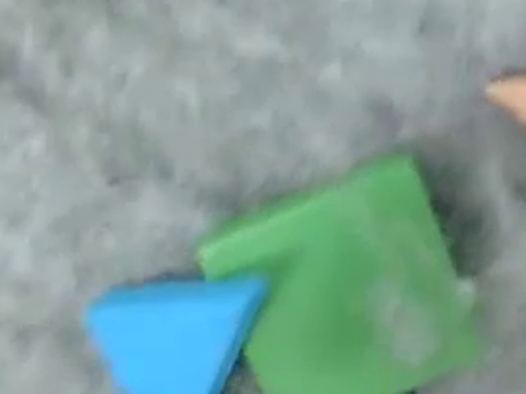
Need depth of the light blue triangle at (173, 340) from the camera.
approximately 13.7 cm
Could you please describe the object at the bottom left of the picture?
a blue triangular block
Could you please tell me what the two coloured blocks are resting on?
a mottled grey surface
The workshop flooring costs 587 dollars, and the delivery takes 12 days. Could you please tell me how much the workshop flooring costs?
587 dollars
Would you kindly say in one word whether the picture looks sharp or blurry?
Blurry
